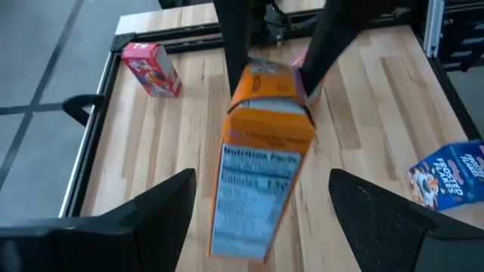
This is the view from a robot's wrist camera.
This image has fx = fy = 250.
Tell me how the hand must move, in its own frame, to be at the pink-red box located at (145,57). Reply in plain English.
Your fingertips get to the pink-red box located at (145,57) if you move the hand 19.8 cm left, 4.2 cm up and 39.2 cm forward.
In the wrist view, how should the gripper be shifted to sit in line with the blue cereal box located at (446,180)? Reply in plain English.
For a straight-on approach to the blue cereal box located at (446,180), shift the end effector 26.2 cm right and 11.0 cm down.
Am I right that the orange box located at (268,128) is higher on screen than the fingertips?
Yes.
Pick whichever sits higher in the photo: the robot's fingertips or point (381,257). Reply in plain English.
The robot's fingertips are higher in the photo.
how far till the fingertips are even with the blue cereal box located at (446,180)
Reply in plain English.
Along where the gripper points, the separation between its tips and the blue cereal box located at (446,180) is 19.1 cm.
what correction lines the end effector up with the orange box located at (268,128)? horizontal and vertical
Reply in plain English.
To aim the arm at the orange box located at (268,128), jog it 0.0 cm right and 2.4 cm up.
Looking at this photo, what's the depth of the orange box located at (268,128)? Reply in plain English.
The range from the camera to the orange box located at (268,128) is 10.2 cm.
